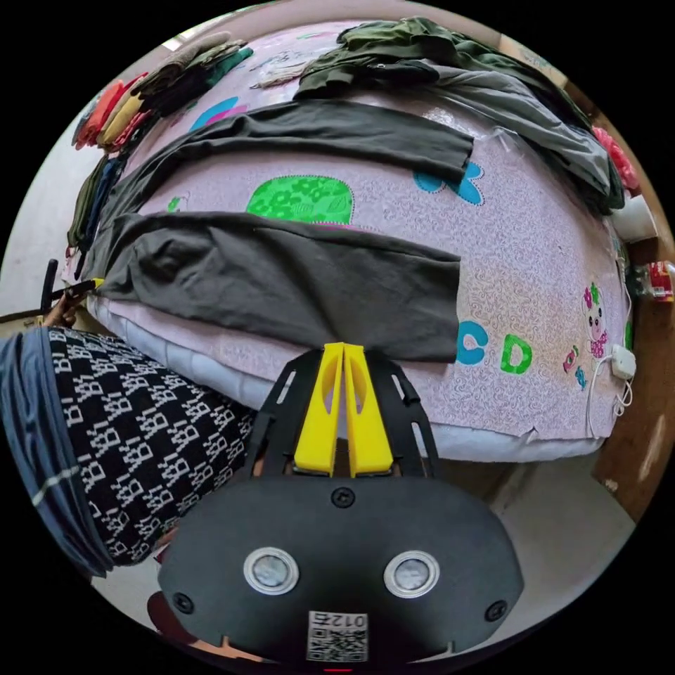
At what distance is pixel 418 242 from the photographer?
0.618 feet

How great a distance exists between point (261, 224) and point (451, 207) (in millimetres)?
230

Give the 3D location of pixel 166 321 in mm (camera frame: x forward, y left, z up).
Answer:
(244, 279, 34)

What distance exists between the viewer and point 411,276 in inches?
7.37

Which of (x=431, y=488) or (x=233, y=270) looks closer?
(x=431, y=488)

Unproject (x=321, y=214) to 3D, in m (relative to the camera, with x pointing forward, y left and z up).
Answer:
(0.203, 0.021, 0.150)

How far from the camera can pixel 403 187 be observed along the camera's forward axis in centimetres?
18.6

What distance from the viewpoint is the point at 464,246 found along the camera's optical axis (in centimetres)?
18.2

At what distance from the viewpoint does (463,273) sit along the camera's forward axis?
0.18m

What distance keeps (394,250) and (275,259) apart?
0.13m

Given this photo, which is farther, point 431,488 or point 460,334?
point 460,334

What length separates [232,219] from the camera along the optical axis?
0.21 m

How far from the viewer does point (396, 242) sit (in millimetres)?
189

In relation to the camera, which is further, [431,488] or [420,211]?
[420,211]

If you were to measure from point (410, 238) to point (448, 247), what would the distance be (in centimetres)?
4.5

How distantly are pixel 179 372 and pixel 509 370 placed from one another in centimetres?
45.8

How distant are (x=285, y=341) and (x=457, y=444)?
0.777 ft

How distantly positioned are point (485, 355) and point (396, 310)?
11.4 centimetres

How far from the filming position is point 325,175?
0.20 m

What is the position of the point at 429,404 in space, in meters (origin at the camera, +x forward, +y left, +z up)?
(0.196, -0.098, -0.067)

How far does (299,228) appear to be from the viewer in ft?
0.66
